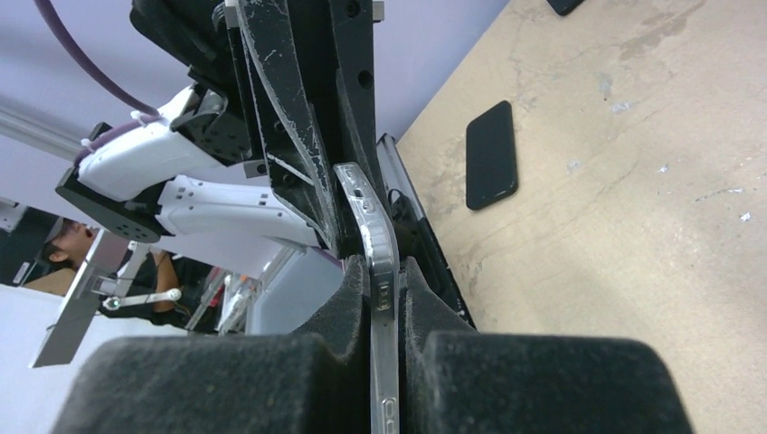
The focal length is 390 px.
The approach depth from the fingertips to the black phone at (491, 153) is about 28.9 cm.
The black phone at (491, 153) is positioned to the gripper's right.
